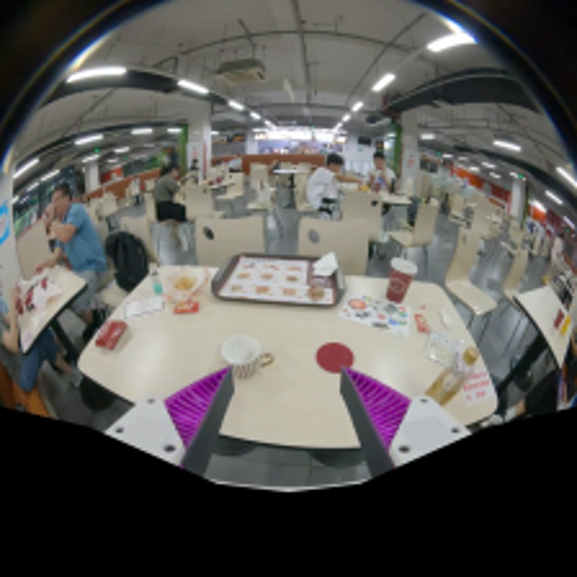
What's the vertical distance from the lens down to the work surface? around 41.1 centimetres
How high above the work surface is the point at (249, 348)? around 3.5 centimetres
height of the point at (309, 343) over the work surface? around 0.0 centimetres
